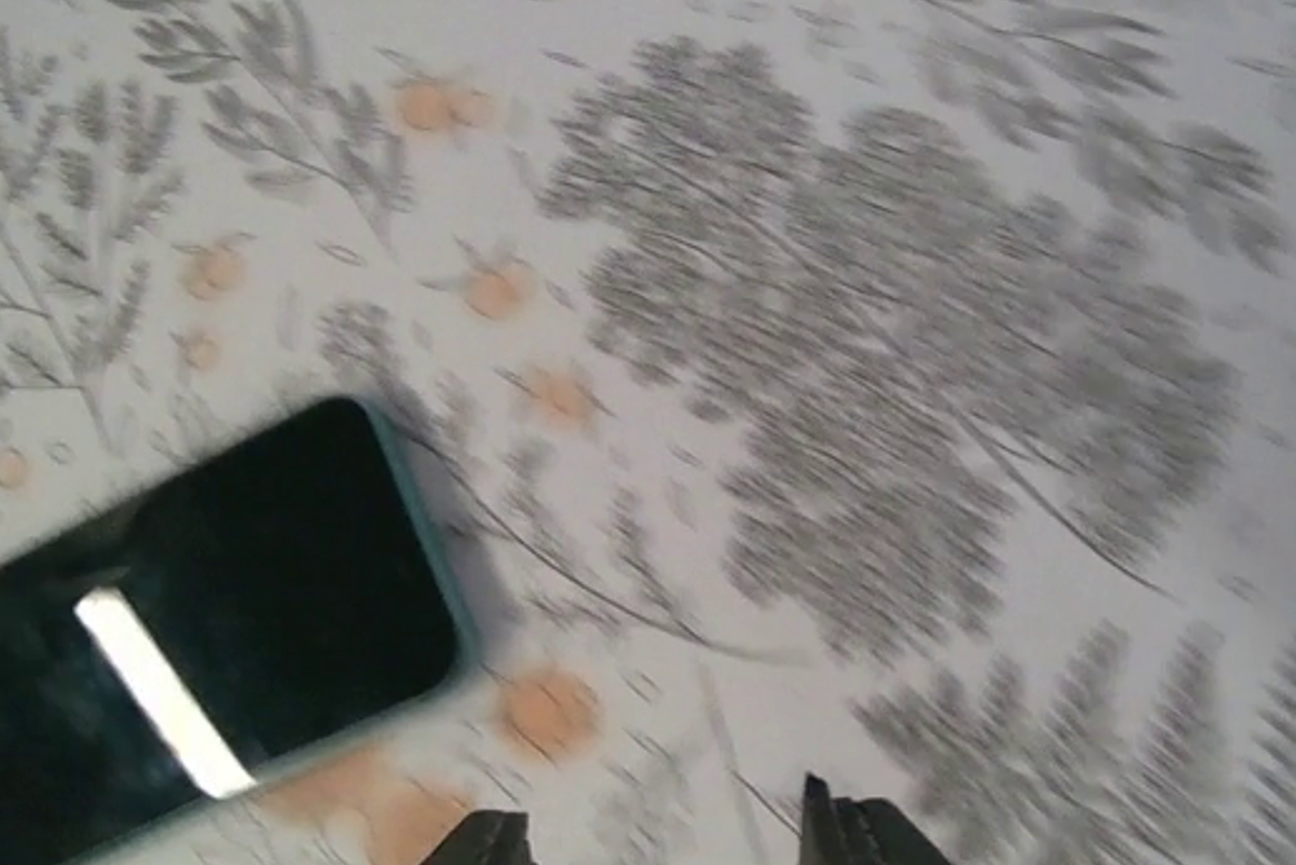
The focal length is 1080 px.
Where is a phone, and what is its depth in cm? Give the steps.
Pixel: (149, 653)
Edge pixels: (75, 527), (211, 801)
Size in pixels = √((211 - 75)² + (801 - 527)²) = 306 px
Physical size ≈ 6.8 cm
Distance = focal length · physical size / size in pixels = 1080 · 6.8 / 306 = 24.0 cm
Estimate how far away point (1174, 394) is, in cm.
21.6
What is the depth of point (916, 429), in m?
0.223
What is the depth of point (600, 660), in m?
0.228
